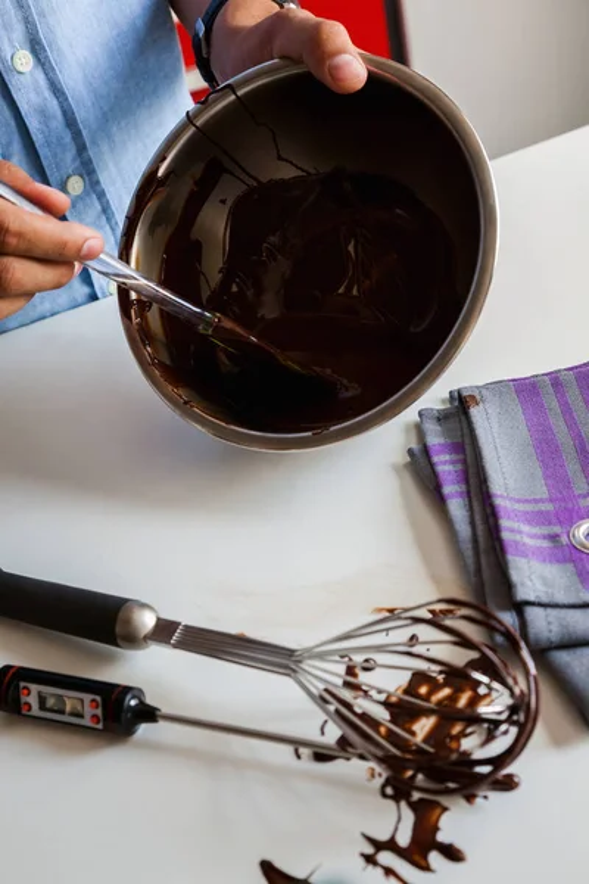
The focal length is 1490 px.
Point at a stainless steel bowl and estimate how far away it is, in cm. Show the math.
Pixel: (320, 143)
Edge pixels: (122, 314), (464, 120)
Apparent span = sqrt((464 - 122)^2 + (314 - 120)^2) = 393 px
Actual span: about 21.5 cm
Depth = focal length * actual span / apparent span = 1490 * 21.5 / 393 = 81.5 cm
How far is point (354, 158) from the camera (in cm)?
83.0
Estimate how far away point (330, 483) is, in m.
0.806
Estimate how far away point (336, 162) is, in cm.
83.3
